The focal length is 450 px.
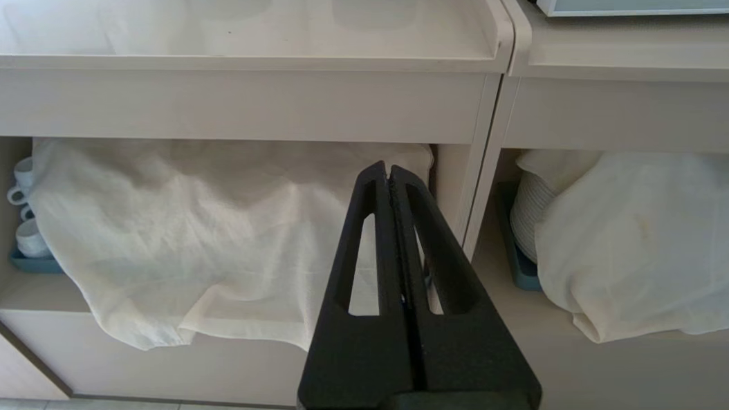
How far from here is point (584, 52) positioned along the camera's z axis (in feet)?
1.463

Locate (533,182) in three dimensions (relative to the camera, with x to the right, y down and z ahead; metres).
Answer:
(0.286, -0.040, 0.772)

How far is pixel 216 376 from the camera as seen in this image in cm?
94.0

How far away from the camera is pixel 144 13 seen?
51.3 centimetres

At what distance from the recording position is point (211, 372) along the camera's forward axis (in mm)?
926

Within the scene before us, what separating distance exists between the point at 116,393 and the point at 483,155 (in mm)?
1003

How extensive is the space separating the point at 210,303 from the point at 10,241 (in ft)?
1.368

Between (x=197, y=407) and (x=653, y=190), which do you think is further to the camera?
(x=197, y=407)

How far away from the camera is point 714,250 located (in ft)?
2.332

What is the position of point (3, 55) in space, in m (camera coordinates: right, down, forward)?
(-0.365, -0.151, 0.437)

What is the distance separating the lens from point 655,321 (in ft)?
2.514

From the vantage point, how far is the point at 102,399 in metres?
1.056

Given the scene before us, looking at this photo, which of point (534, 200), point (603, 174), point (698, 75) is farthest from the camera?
point (534, 200)

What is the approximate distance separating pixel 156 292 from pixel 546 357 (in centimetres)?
71.4

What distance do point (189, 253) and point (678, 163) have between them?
0.770 metres

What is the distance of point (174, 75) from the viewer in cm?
44.8

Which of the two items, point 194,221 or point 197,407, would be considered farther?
point 197,407

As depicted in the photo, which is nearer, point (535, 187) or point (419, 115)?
point (419, 115)

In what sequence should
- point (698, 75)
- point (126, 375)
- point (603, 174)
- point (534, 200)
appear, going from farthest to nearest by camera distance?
1. point (126, 375)
2. point (534, 200)
3. point (603, 174)
4. point (698, 75)

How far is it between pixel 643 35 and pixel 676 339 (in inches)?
22.09

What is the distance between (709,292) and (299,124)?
71.1 centimetres

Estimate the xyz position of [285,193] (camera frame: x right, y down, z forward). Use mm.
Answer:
(-126, -21, 712)

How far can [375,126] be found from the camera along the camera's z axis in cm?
49.0
